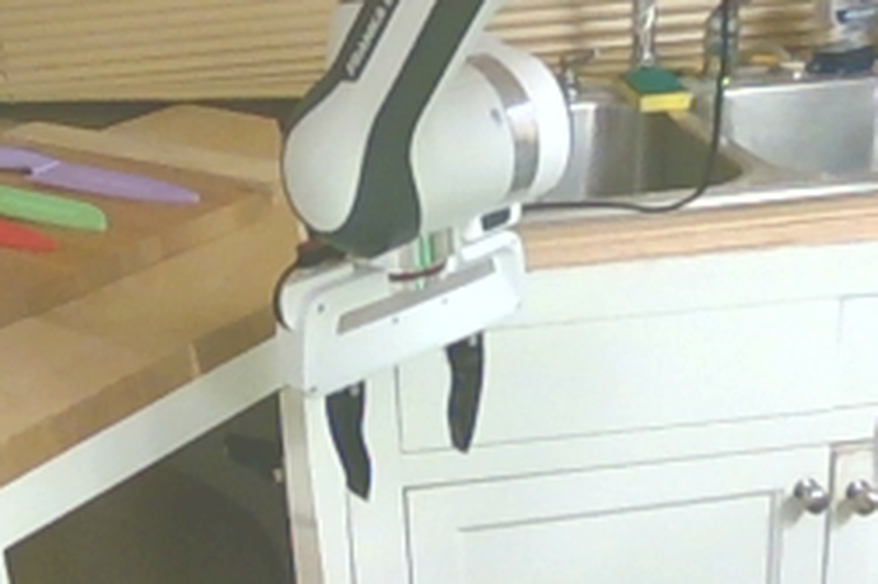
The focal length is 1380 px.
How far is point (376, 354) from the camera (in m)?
0.932
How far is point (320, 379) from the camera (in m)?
0.909
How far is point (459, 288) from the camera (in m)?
0.963
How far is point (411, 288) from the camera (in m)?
0.938
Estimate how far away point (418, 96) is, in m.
0.709
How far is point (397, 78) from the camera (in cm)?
70.6
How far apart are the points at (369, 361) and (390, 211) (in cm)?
20.2
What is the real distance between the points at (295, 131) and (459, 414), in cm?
31.9
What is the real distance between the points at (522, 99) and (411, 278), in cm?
17.1
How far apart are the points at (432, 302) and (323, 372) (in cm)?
9.6
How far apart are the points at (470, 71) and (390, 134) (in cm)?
9.8
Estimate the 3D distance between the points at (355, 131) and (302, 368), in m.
0.214
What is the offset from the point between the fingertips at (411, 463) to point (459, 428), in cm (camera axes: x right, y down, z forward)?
3.7, -2.5, 0.8
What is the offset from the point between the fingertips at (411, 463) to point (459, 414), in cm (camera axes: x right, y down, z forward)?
3.6, -3.6, 0.3
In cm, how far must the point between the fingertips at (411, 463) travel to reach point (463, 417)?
5.1
